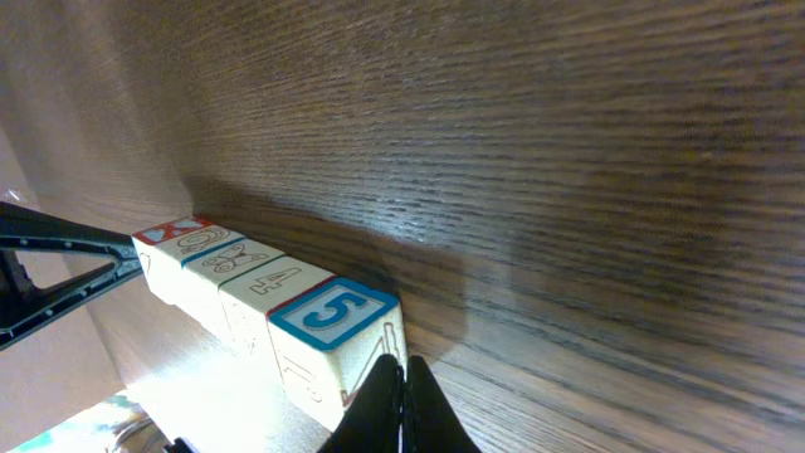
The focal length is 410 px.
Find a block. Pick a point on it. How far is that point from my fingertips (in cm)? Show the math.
Where the fingertips would meet: pixel (398, 375), depth ≈ 9.5 cm
Block: pixel (336, 327), depth ≈ 11.2 cm
Forward = object depth - fingertip depth = 11.2 - 9.5 = 1.7 cm
Right of the fingertips ≈ -1.7 cm
Down from the fingertips ≈ -0.7 cm
Total distance = √(forward² + right² + down²) = √(1.7² + (-1.7)² + (-0.7)²) = 2.5 cm
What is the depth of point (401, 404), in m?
0.082
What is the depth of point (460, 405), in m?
0.123
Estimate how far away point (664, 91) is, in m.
0.063
